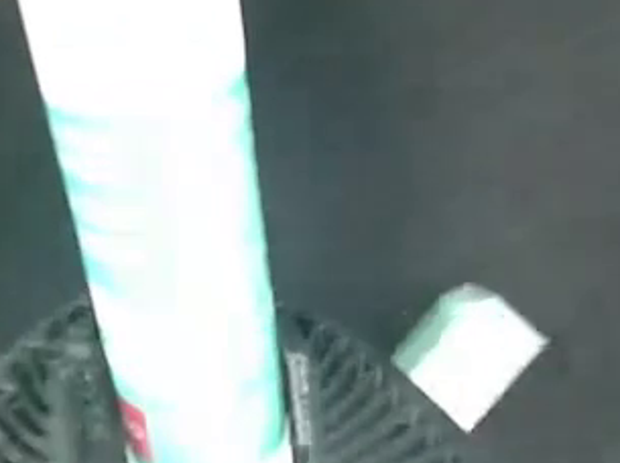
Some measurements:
At what distance from the camera does the spot at 153,378 appear? Tell me briefly.

The z-distance from the camera to the spot at 153,378 is 11.4 cm.

At what distance from the camera does the small green-and-white block at pixel 468,348 appear? Tell me briefly.

The z-distance from the camera to the small green-and-white block at pixel 468,348 is 19.4 cm.

At what distance from the camera does the white-and-teal glue stick at pixel 159,238 appear? Tell me briefly.

The z-distance from the camera to the white-and-teal glue stick at pixel 159,238 is 10.6 cm.

At what distance from the camera does the spot at 232,206 appear? Tell me briefly.

The z-distance from the camera to the spot at 232,206 is 11.0 cm.

At what distance from the camera does the spot at 297,63 appear? Tell me briefly.

The z-distance from the camera to the spot at 297,63 is 18.4 cm.

